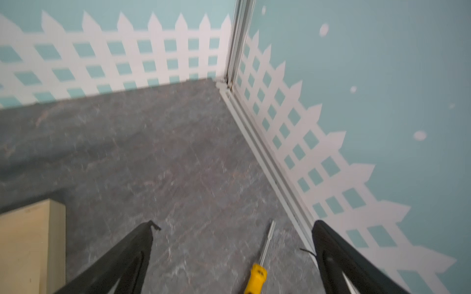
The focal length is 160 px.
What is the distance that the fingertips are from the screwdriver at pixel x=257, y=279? I estimate 228 mm.
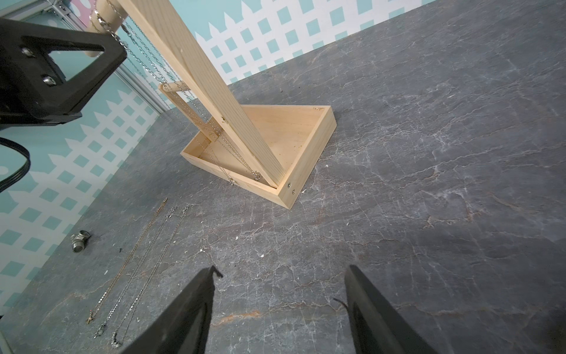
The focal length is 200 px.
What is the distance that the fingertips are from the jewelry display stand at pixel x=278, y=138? I estimate 295 mm.
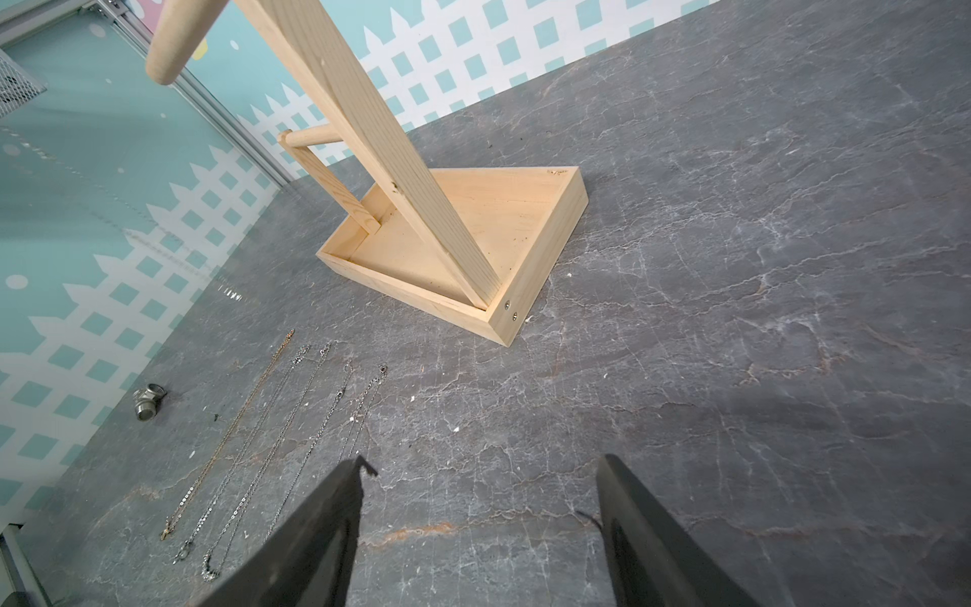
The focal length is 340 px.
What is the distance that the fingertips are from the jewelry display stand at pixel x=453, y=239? I estimate 141 mm.
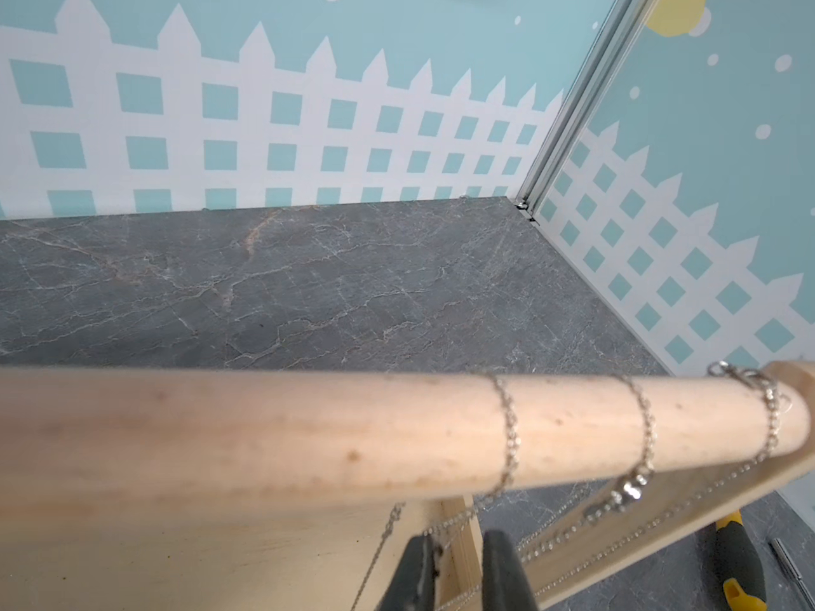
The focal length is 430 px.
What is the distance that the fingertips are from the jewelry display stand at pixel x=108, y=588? I estimate 230 mm.
